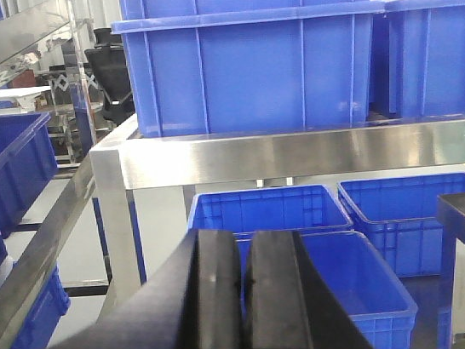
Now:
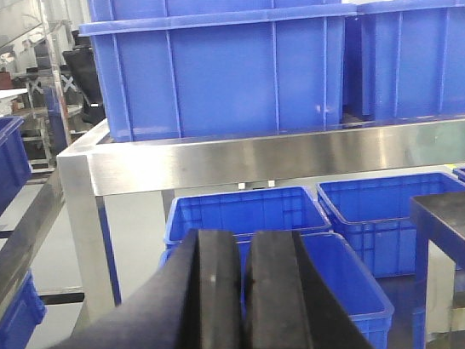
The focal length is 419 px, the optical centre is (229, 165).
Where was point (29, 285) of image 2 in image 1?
[55, 277]
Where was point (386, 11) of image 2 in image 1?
[414, 8]
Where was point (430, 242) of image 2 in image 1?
[458, 241]
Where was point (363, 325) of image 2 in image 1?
[386, 323]
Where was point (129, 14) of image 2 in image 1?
[159, 12]
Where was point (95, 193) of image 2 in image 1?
[126, 187]
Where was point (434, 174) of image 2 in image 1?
[458, 174]
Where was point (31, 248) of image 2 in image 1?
[57, 241]
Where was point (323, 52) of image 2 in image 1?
[350, 49]
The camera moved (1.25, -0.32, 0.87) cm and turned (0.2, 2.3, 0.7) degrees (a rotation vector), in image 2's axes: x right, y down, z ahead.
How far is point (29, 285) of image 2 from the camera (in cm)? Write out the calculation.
Match in image 1: (55, 277)
Lens distortion: small
Corrected for the turn = (55, 277) rotated by (-0.2, -2.3, -0.7) degrees = (36, 283)
Disparity in x = 36 - 29 = 7 px, too small to triangulate
Estimated depth ≈ 113.1 cm
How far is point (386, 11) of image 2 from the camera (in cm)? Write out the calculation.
Match in image 1: (414, 8)
Lens distortion: small
Corrected for the turn = (414, 8) rotated by (-0.2, -2.3, -0.7) degrees = (392, 10)
Disparity in x = 392 - 386 = 6 px, too small to triangulate
Estimated depth ≈ 55.1 cm
